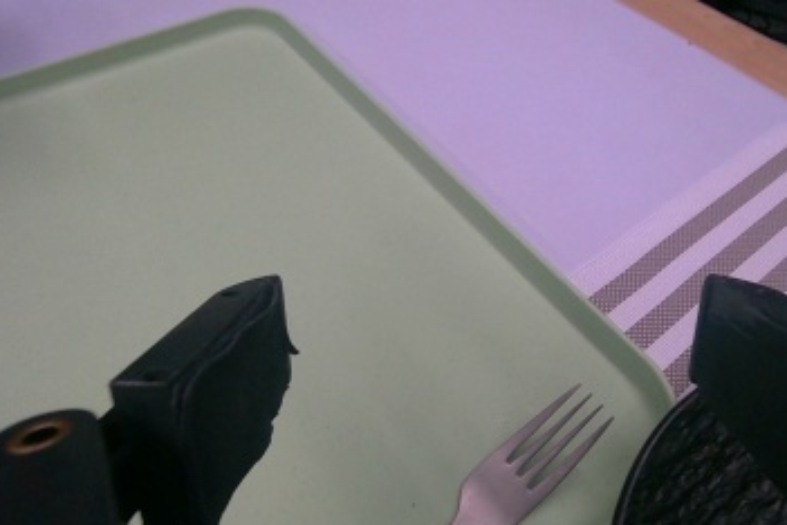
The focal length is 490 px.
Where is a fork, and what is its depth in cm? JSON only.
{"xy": [514, 479], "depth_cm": 18.2}
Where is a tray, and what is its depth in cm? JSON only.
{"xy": [193, 164], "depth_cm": 26.4}
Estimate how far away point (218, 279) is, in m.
0.224
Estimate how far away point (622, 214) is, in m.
0.260
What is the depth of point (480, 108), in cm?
30.5
